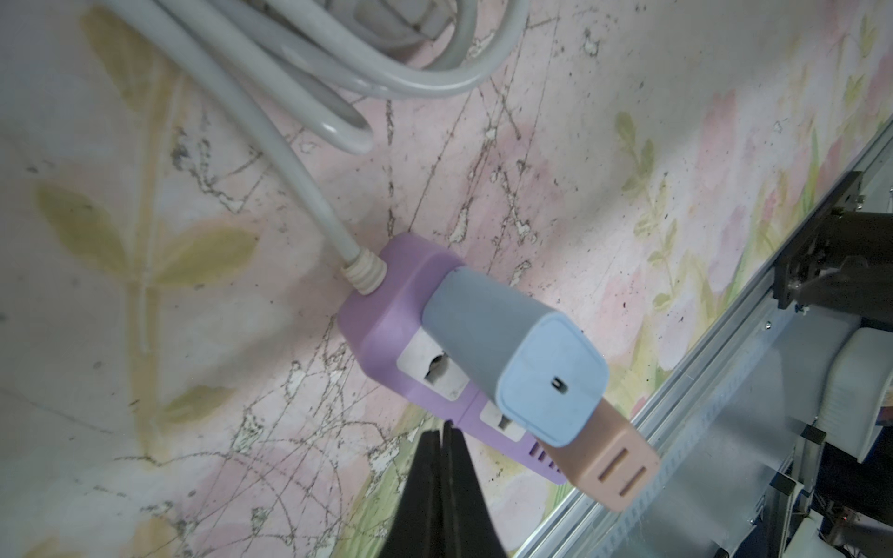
- The purple power strip — depth?
A) 10.2cm B) 6.8cm
- A) 10.2cm
- Let's figure out how wide the blue charger is.
A) 14.3cm B) 2.7cm C) 8.3cm D) 4.8cm
- B) 2.7cm
- How far is the purple power strip at [379, 318] away from the blue charger at [519, 347]?
A) 2.4cm B) 4.6cm
- B) 4.6cm
